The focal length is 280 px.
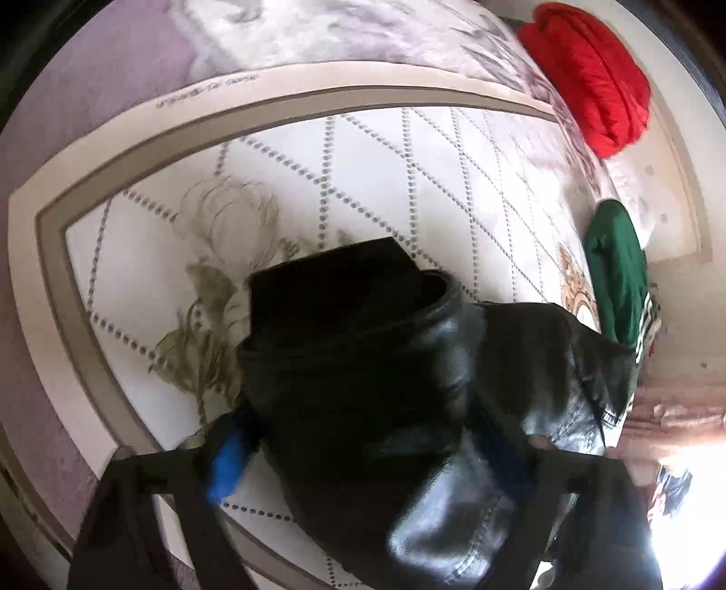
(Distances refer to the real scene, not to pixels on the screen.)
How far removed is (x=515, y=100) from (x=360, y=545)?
1.950ft

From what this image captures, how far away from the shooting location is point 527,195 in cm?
27.9

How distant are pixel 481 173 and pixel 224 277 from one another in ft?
0.805

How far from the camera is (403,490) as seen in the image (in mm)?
69

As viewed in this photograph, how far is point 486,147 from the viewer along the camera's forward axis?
10.02 inches

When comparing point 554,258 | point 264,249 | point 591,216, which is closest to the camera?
point 264,249

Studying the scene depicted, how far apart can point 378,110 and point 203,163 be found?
5.76 inches

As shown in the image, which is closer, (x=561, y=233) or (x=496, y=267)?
(x=496, y=267)

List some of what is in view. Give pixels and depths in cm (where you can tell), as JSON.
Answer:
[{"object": "leather jacket", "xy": [399, 390]}, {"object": "white bedspread", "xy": [363, 173], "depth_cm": 17.1}, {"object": "green garment", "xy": [617, 268]}, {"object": "red garment", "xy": [590, 73]}]

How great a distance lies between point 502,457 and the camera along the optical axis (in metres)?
0.071

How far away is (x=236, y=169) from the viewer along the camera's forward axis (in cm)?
13.4

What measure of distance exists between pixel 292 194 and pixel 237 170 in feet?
0.120

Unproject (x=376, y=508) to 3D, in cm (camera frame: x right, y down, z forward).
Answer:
(0.3, 6.0, 6.9)

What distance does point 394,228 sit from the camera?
0.578ft

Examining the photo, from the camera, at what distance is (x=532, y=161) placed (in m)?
0.311

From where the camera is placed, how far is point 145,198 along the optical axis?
0.106 m

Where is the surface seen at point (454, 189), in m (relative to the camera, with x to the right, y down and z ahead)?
(0.072, -0.100, 0.211)

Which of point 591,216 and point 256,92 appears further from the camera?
point 591,216
